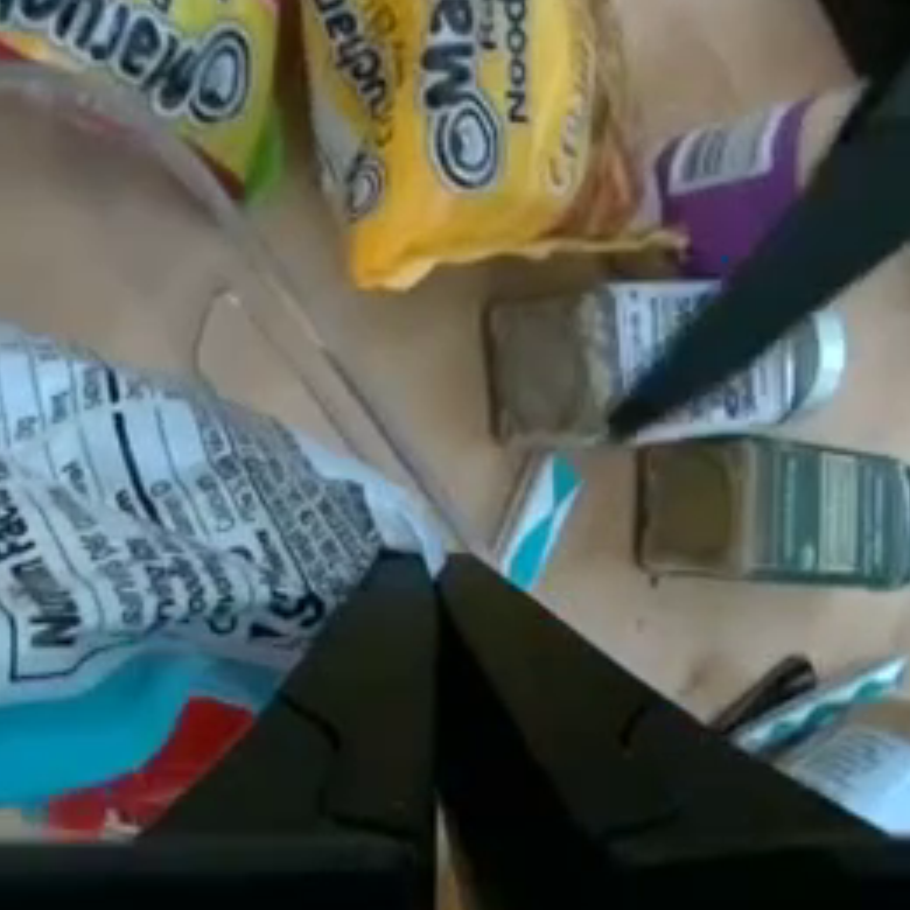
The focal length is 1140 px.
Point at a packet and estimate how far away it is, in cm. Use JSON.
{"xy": [47, 551], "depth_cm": 10.5}
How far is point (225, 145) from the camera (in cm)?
25.4
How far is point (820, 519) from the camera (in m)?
0.329
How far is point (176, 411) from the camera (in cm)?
12.2
